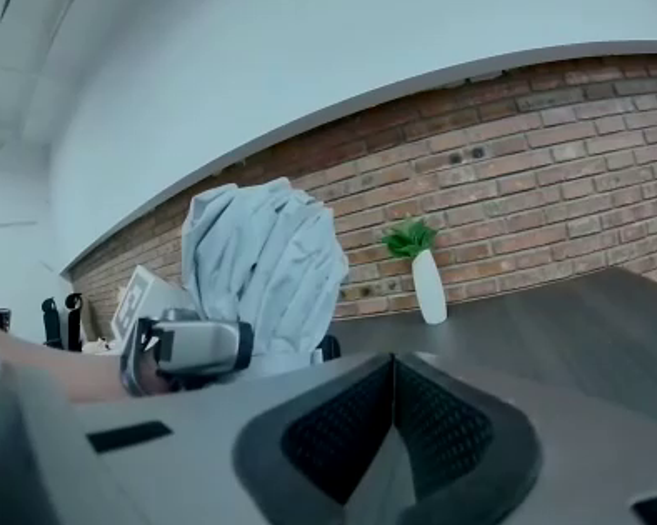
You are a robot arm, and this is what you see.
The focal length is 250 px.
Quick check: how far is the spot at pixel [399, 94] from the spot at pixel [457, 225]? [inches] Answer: Best guess: 17.2 in.
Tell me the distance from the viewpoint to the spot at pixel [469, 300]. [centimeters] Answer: Roughly 69.5 cm from the viewpoint.
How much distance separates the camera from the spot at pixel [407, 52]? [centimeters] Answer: Maybe 51.6 cm.
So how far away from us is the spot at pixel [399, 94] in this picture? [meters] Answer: That's 0.611 m.
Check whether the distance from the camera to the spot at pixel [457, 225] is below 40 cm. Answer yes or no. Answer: No
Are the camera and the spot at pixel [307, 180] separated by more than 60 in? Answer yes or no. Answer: No
